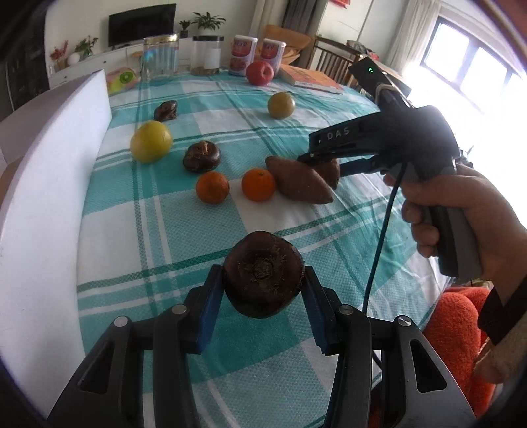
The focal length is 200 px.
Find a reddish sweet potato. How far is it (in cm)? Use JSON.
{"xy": [299, 181], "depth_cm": 20.3}
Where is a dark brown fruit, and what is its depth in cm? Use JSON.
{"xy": [262, 268], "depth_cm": 10.7}
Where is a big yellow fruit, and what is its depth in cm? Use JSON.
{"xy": [151, 143], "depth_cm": 19.2}
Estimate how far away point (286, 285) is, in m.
0.103
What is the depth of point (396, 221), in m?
0.250
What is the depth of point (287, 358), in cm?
13.1
